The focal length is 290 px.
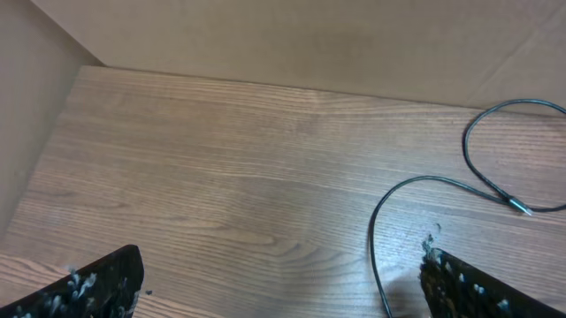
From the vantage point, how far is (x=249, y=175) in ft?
1.53

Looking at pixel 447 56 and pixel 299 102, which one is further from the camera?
pixel 299 102

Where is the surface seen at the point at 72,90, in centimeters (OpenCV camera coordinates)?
(-42.8, -14.0, 57.4)

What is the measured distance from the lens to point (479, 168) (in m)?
0.42

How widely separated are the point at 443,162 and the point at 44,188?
0.68 m

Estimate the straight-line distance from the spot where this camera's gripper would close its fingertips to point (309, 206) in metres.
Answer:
0.35

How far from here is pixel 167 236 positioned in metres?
0.46

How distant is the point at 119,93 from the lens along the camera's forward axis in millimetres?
555

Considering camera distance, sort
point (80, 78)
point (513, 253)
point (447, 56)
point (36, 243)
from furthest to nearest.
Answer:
point (80, 78) > point (36, 243) > point (513, 253) > point (447, 56)

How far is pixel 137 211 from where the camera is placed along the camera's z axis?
1.561 feet

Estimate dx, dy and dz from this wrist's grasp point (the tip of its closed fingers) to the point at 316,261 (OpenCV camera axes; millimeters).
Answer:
(47, 113, 318)

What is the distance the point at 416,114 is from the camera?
0.46m

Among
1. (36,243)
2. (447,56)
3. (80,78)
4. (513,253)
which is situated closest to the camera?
(447,56)

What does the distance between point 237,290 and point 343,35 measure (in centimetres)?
37.9

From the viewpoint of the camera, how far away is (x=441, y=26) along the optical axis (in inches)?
12.45

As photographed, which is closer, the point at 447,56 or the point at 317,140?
the point at 447,56

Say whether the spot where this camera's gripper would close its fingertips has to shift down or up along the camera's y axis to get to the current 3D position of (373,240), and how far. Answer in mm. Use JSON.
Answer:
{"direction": "down", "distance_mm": 82}

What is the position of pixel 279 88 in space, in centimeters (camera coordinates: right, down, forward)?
(-0.9, -12.5, 50.7)

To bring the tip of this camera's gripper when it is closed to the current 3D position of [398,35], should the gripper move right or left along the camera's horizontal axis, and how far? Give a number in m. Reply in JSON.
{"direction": "right", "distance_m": 0.138}

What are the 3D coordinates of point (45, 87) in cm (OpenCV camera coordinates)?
(-44.9, -13.6, 53.5)

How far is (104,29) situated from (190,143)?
226 mm

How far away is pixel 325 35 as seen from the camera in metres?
0.37

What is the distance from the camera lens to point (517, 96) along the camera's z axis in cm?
40.1

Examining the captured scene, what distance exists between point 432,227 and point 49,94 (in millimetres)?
710

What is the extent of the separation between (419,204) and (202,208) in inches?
13.03

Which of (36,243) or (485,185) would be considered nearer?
(485,185)

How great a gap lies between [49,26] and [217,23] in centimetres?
36.0
